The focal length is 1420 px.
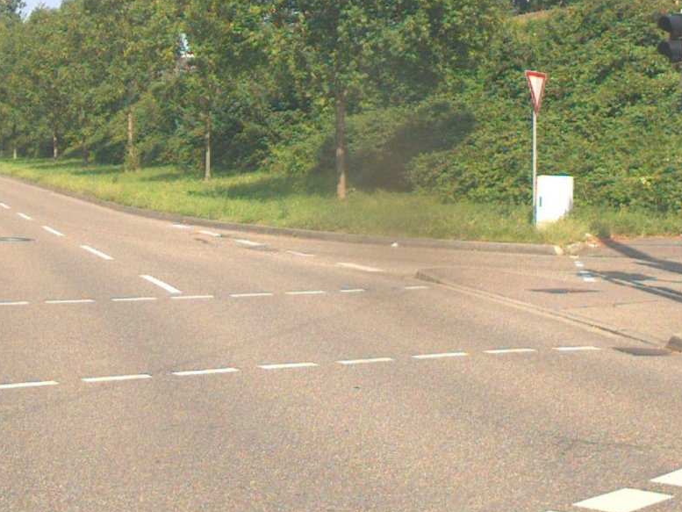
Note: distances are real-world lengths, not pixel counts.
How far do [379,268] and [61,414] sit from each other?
11.4 m

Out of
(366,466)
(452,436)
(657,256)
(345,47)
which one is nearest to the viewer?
(366,466)

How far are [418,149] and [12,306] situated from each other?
23.3 meters

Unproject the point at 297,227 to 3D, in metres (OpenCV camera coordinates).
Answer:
(-0.89, -0.56, 28.55)

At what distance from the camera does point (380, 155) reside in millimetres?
43126

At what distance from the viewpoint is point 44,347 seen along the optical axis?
443 inches

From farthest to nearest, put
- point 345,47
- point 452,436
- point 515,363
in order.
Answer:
point 345,47 → point 515,363 → point 452,436

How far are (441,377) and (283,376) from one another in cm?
113

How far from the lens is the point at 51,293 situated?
601 inches

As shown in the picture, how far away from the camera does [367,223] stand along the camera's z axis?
89.1 feet

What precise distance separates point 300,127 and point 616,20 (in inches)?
613

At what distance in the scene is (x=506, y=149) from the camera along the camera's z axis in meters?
33.3

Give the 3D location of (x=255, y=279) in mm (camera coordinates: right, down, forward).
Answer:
(-1032, 277, 17203)

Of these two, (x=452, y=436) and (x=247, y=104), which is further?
(x=247, y=104)

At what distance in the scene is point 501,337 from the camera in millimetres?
12489

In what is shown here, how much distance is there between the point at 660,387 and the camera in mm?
9880

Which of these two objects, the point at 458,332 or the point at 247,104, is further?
the point at 247,104

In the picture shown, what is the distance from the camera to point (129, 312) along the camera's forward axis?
1342cm

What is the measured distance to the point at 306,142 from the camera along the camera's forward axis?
4577 cm

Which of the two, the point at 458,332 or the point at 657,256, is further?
the point at 657,256

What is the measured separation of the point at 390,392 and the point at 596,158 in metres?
21.6

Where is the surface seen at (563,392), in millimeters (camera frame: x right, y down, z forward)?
(1479, 856, 9688)

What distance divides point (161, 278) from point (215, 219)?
1427 centimetres
